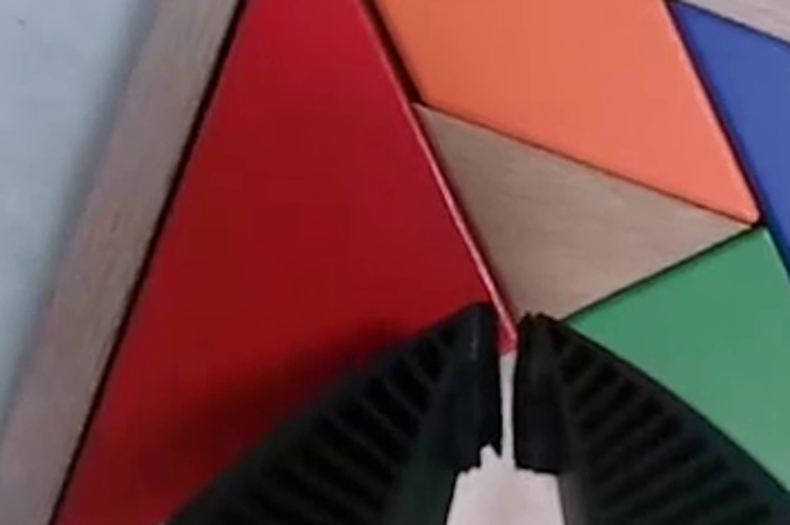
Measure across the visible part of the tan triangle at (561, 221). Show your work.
Real size ≈ 2.1 cm
Endpoints: (529, 310), (583, 164)
Size in pixels = √((583 − 529)² + (310 − 164)²) = 156 px
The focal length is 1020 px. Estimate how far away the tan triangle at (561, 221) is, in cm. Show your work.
Distance from the camera = focal length × real size ÷ size in pixels = 1020 × 2.1 ÷ 156 = 13.7 cm
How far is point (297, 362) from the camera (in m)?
0.14
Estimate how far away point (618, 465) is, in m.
0.10
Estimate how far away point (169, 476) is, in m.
0.13
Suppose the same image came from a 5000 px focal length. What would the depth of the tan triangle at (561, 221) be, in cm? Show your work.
Distance from the camera = focal length × real size ÷ size in pixels = 5000 × 2.1 ÷ 156 = 67.3 cm
